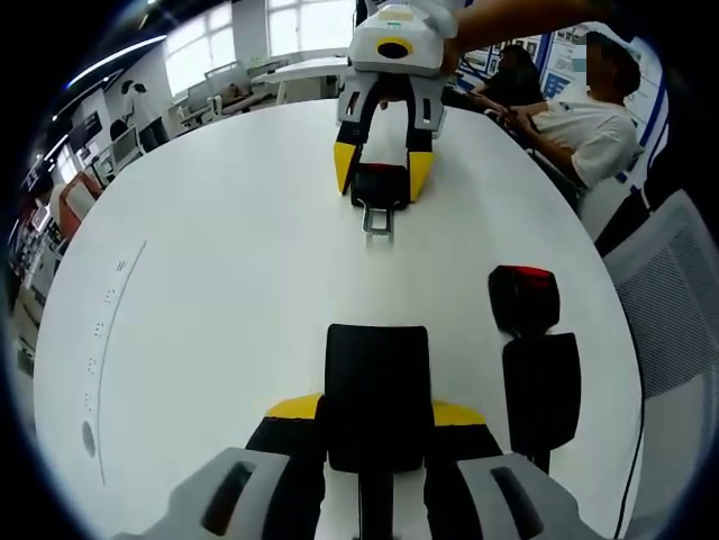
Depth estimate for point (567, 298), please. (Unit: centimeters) About 16.2 centimeters.
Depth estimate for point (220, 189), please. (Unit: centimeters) About 22.6 centimeters.
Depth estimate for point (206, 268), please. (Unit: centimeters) About 16.7 centimeters.
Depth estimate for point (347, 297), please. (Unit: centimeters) About 15.7 centimeters.
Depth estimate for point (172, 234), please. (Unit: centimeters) About 19.0 centimeters.
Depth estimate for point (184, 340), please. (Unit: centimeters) About 13.4 centimeters.
